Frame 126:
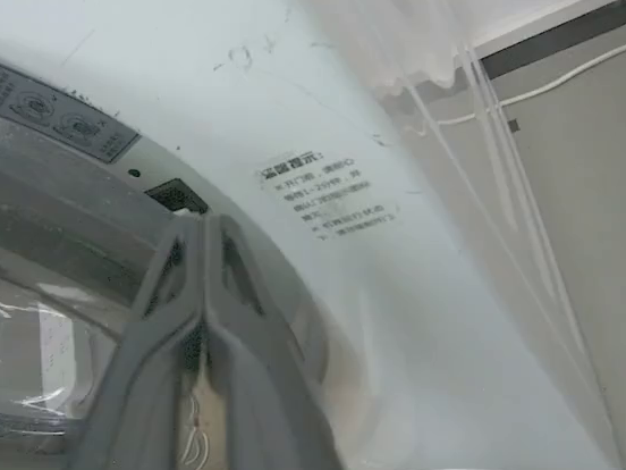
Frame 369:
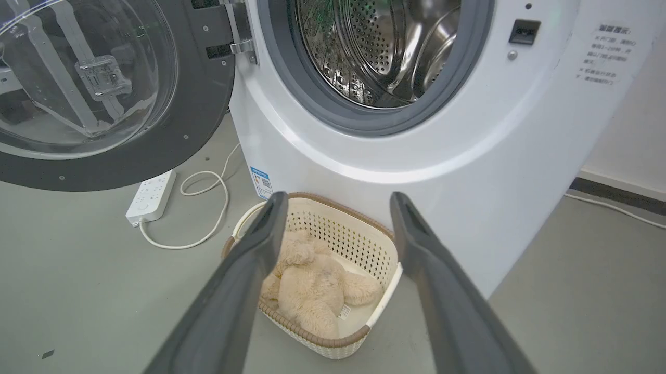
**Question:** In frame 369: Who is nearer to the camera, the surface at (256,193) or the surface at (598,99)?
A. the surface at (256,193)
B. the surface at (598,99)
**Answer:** B

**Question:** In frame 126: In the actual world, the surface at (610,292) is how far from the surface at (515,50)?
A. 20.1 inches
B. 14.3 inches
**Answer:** B

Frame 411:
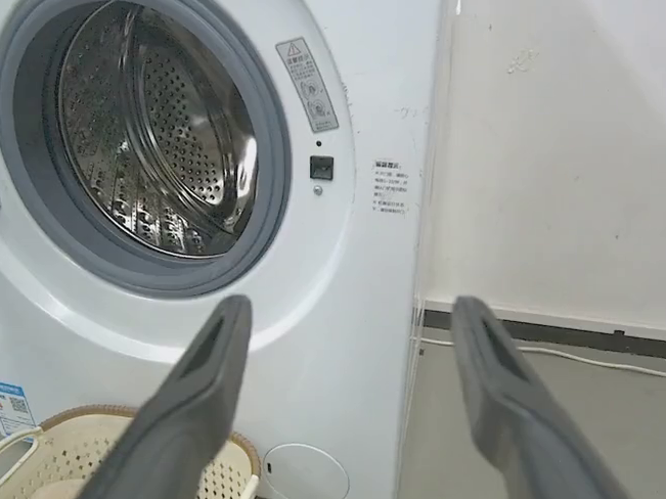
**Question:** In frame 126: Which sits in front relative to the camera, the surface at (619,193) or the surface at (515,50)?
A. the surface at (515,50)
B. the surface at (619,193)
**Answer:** B

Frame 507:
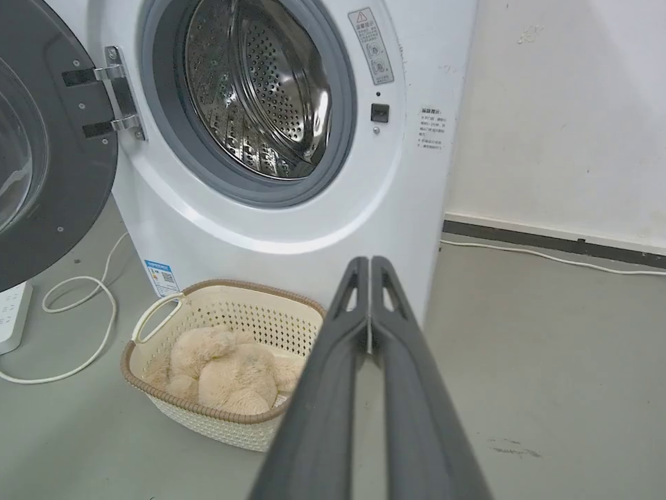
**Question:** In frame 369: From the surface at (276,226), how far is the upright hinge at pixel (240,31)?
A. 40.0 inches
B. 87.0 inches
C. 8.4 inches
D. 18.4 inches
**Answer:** D

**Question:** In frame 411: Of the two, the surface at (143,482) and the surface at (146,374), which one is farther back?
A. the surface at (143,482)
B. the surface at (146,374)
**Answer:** B

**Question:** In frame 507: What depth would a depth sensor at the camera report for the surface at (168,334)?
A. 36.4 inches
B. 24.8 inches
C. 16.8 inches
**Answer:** B

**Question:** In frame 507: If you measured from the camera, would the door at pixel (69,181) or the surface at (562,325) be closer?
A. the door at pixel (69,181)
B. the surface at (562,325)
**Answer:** A

